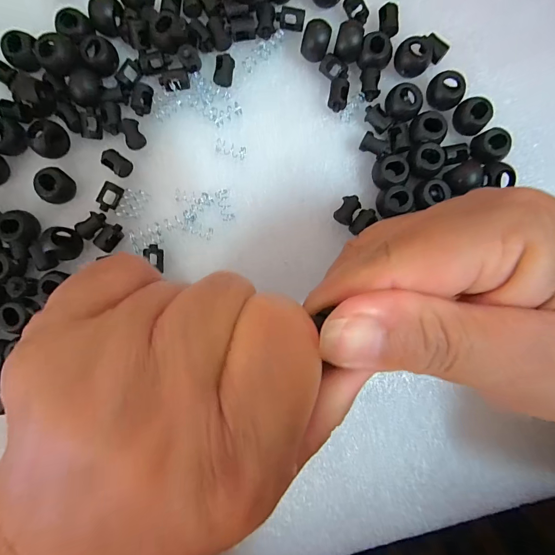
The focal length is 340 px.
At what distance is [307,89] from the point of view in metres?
0.18

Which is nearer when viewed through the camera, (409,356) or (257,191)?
(409,356)

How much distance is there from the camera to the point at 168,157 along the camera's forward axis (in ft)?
0.58

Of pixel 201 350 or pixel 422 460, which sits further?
pixel 422 460

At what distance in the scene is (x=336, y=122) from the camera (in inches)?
7.00

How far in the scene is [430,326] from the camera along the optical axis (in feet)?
0.29

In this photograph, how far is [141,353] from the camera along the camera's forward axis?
77mm

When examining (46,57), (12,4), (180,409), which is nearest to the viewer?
(180,409)

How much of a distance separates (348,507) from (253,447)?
0.13 metres

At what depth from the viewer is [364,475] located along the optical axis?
172mm

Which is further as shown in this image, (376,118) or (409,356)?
(376,118)

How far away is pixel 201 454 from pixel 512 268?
0.09 metres

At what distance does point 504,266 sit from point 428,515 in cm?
14.9

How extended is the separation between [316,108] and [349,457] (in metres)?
0.18

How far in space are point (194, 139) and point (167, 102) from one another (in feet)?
0.08

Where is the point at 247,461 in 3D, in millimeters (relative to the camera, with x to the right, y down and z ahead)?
(-6, 39, 72)

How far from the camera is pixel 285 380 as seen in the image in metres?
0.08

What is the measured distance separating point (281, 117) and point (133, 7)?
94 mm

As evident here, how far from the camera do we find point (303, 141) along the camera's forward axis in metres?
0.18

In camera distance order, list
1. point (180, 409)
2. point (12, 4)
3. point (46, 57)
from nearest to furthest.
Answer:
point (180, 409)
point (46, 57)
point (12, 4)

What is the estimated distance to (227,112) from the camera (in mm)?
177

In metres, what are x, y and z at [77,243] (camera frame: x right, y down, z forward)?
(-0.102, -0.017, 0.171)

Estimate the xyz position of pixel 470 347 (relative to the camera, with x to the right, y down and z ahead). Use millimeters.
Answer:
(50, 18, 87)
